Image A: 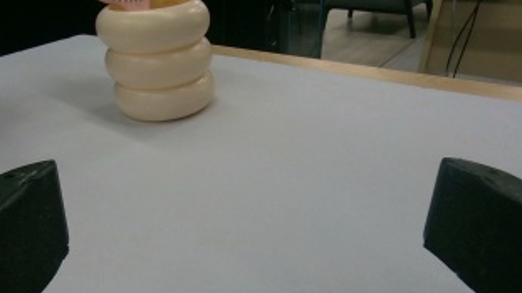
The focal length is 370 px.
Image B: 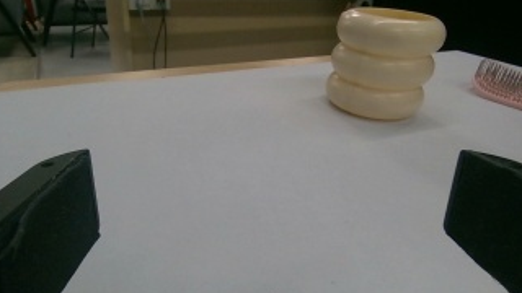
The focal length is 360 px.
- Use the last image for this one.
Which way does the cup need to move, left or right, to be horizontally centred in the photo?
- Left.
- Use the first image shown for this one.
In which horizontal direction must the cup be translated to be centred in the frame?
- Right.
